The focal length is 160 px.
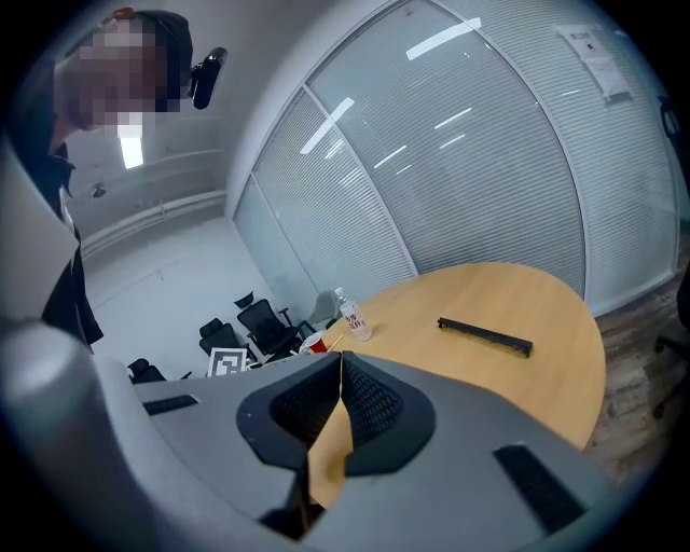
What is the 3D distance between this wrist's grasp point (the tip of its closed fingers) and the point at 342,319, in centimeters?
83.6

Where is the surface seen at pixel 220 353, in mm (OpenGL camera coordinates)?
(-224, -141, -233)

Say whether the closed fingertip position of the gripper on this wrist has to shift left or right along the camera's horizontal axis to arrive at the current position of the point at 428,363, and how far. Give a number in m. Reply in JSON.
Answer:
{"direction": "right", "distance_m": 0.220}

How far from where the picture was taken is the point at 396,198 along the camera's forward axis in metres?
0.927

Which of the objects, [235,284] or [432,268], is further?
[235,284]

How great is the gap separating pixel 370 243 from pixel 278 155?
1191 mm

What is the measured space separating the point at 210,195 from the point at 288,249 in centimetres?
163.6

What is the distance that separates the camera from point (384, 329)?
2.035ft

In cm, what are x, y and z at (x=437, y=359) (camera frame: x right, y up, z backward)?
(23.5, -21.8, -35.8)

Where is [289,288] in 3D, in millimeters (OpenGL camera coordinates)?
(-750, -186, -2111)

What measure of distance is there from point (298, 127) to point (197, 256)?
236.3cm

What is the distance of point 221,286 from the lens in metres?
2.180

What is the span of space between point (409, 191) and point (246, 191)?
1.954m

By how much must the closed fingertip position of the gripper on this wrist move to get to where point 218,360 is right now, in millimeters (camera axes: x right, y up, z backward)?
(-214, -97, -115)

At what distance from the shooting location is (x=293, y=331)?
80.53 inches

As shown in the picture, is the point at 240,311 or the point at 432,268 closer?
the point at 432,268

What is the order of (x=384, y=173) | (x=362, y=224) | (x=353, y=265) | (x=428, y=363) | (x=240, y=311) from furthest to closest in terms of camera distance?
(x=240, y=311)
(x=353, y=265)
(x=362, y=224)
(x=384, y=173)
(x=428, y=363)

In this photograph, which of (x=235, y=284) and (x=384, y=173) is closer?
(x=384, y=173)

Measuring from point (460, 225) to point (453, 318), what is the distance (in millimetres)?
613

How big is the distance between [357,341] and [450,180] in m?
0.933

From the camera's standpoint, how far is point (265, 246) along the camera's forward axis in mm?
2006

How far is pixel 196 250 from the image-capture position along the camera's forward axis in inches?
80.29

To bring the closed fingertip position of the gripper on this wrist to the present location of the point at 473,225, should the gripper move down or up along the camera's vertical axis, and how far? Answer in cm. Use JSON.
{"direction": "up", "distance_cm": 32.2}

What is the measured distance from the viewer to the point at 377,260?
3.936 feet

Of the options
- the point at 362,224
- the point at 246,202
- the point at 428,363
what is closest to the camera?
the point at 428,363

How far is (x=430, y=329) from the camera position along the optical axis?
1.560 feet

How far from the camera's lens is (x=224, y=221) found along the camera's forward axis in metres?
2.344
